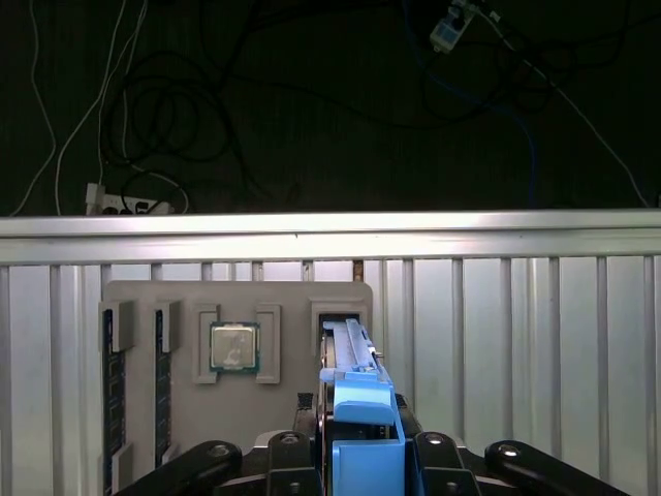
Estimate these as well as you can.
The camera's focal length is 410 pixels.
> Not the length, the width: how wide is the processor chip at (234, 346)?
about 3.6 cm
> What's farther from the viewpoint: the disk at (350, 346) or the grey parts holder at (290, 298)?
the grey parts holder
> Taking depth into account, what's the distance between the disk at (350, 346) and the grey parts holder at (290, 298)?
about 12.7 cm
